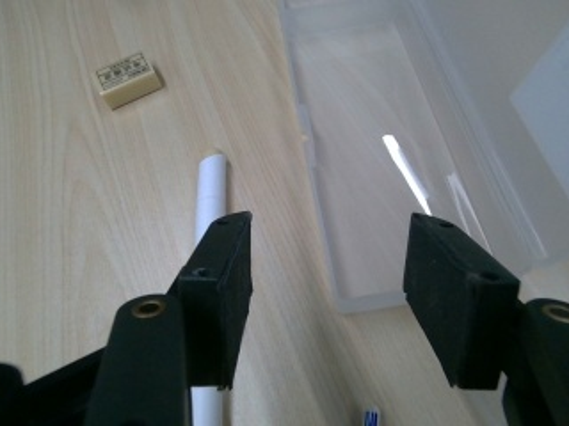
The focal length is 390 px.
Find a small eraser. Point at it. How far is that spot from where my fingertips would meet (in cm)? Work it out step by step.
Where the fingertips would meet: at (321, 242), depth ≈ 11.2 cm
Small eraser: at (125, 80), depth ≈ 21.1 cm
Forward = object depth − fingertip depth = 21.1 − 11.2 = 9.9 cm
Right of the fingertips ≈ -9.9 cm
Down from the fingertips ≈ -8.2 cm
Distance = √(forward² + right² + down²) = √(9.9² + (-9.9)² + (-8.2)²) = 16.2 cm
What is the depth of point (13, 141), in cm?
21.4
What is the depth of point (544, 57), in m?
0.13
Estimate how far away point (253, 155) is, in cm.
19.4
